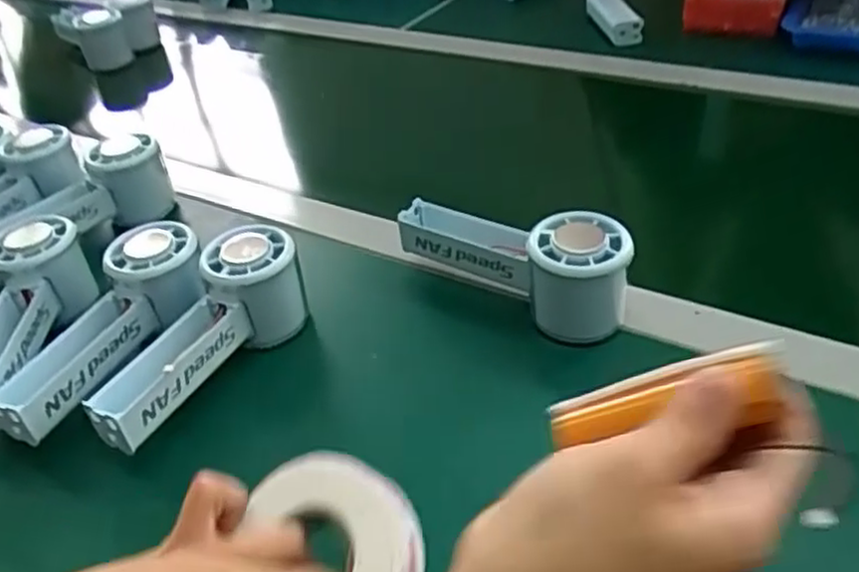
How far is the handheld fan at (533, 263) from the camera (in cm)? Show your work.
Opposite edges: (399, 239), (634, 257)
Actual size ≈ 14.8 cm
Size in the image = sqrt((634 - 399)^2 + (257 - 239)^2) = 236 px
Focal length ≈ 730 px
Depth = focal length * actual size / size in the image = 730 * 14.8 / 236 = 45.8 cm
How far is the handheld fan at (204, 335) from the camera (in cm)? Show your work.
Opposite edges: (85, 412), (298, 256)
Actual size ≈ 15.5 cm
Size in the image = sqrt((298 - 85)^2 + (412 - 256)^2) = 264 px
Depth = focal length * actual size / size in the image = 730 * 15.5 / 264 = 42.9 cm
